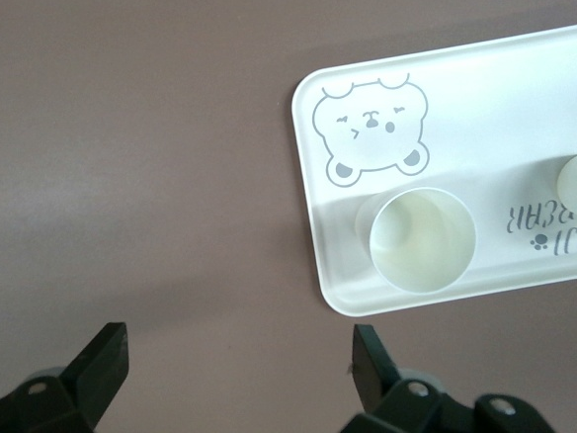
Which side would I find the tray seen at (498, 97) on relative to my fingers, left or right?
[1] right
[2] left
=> 1
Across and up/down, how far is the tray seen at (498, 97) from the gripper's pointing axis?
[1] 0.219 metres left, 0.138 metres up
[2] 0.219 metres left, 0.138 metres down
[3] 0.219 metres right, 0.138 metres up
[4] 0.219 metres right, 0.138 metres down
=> 3
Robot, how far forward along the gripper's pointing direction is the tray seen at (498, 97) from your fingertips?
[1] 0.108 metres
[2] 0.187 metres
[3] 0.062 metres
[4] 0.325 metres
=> 2
